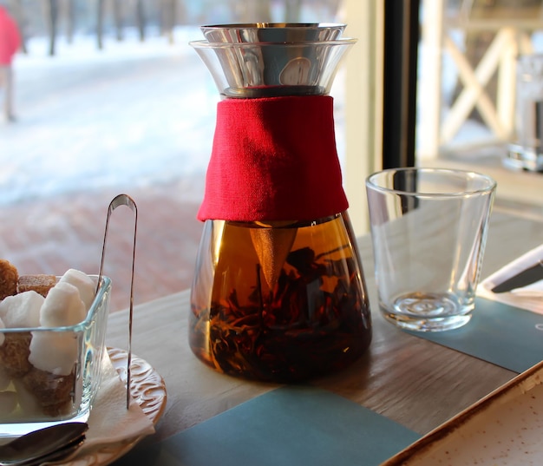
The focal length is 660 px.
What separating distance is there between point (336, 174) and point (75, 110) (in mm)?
2131

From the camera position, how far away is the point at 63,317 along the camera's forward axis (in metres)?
0.34

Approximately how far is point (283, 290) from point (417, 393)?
0.37 ft

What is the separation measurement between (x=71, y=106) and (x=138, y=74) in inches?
10.5

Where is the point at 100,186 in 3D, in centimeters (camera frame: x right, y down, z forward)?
(-65, -18, 252)

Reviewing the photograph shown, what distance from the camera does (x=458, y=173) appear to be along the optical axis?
1.88ft

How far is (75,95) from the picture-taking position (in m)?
2.35

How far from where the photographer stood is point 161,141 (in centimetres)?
266

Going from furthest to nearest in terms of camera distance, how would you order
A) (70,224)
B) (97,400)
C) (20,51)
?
(70,224) > (20,51) > (97,400)

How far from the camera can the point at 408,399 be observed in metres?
0.43

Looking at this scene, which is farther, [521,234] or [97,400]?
[521,234]

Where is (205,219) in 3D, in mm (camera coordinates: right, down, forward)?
(-46, -10, 454)

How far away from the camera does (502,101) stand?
204cm

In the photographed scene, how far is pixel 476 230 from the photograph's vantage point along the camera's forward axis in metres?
0.51

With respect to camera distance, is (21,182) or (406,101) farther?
(21,182)

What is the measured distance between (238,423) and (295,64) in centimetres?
22

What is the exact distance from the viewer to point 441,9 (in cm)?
180

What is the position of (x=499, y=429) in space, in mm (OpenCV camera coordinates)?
(132, 113, 382)

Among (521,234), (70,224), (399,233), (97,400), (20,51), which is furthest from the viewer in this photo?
(70,224)

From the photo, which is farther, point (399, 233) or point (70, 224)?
point (70, 224)

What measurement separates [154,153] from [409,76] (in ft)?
5.07

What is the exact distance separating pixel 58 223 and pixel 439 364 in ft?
6.74

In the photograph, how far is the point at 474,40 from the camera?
6.48 ft
